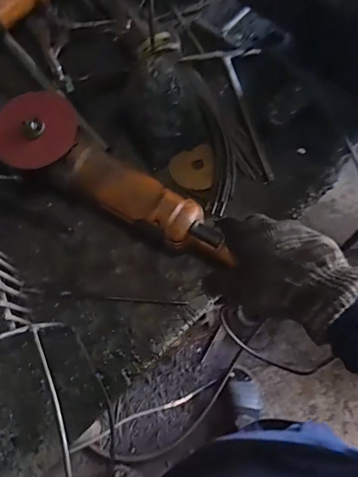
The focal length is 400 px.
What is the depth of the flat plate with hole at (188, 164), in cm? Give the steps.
Endpoints: (200, 144), (200, 191)
Real span ≈ 6.3 cm
Span in pixels = 191 - 144 = 47 px
Depth = focal length · real span / span in pixels = 400 · 6.3 / 47 = 53.6 cm
